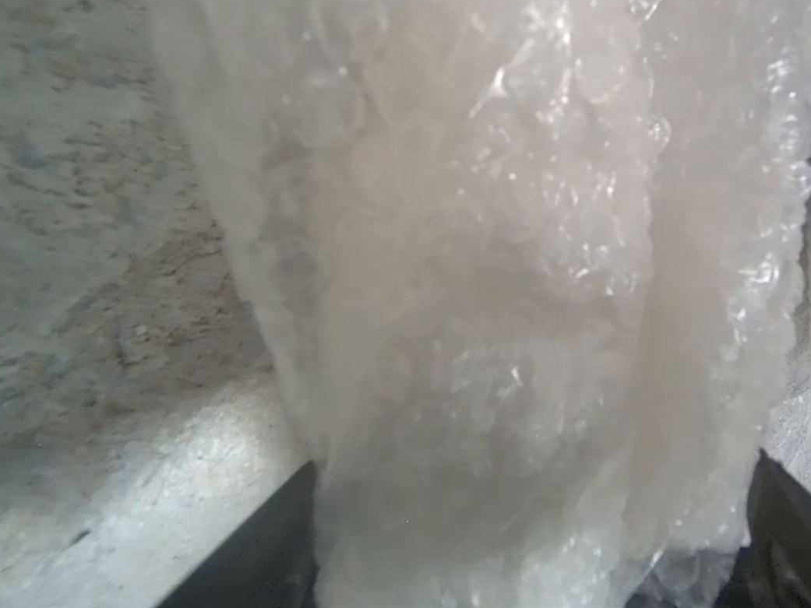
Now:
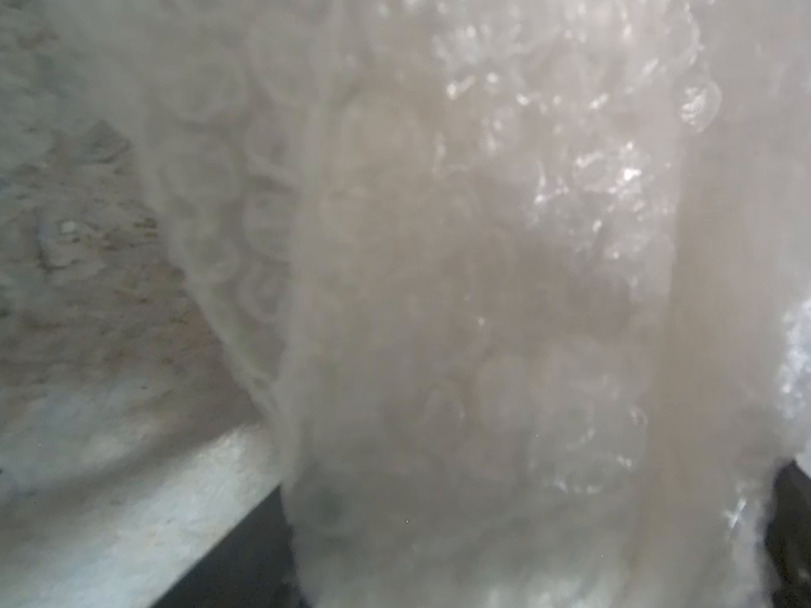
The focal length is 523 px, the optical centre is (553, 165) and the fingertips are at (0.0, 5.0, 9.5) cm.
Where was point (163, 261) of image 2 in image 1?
[215, 351]
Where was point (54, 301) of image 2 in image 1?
[130, 390]
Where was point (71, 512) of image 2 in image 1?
[142, 566]
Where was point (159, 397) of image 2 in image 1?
[212, 466]
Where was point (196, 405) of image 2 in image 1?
[243, 471]
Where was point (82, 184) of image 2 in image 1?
[151, 294]
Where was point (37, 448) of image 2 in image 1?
[116, 512]
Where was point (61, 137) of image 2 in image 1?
[136, 258]
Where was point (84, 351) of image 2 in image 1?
[152, 430]
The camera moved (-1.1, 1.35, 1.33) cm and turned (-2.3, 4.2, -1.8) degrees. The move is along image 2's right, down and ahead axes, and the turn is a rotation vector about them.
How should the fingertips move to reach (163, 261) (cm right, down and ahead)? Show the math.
Match in image 1: (215, 351)
Lens distortion: small, but non-square pixels can throw off triangulation
Depth ≈ 8.6 cm
Right of the camera = (x - centre x) · depth / focal length = (163 - 553) · 8.6 / 523 = -6.4 cm
Down from the camera = (y - centre y) · depth / focal length = (261 - 165) · 8.6 / 523 = 1.6 cm
From the fingertips = (right, down, depth) - fingertips = (-6.4, 1.6, 8.6) - (0.0, 5.0, 9.5) = (-6.4, -3.4, -0.9) cm
Would the fingertips close on that exact spot? no
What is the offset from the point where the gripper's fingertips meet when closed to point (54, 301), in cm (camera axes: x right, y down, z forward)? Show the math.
Match in image 1: (130, 390)
Lens distortion: small, but non-square pixels can throw off triangulation
Depth ≈ 7.8 cm
Right of the camera = (x - centre x) · depth / focal length = (54 - 553) · 7.8 / 523 = -7.4 cm
Down from the camera = (y - centre y) · depth / focal length = (301 - 165) · 7.8 / 523 = 2.0 cm
From the fingertips = (right, down, depth) - fingertips = (-7.4, 2.0, 7.8) - (0.0, 5.0, 9.5) = (-7.4, -3.0, -1.7) cm
Would the fingertips close on that exact spot? no
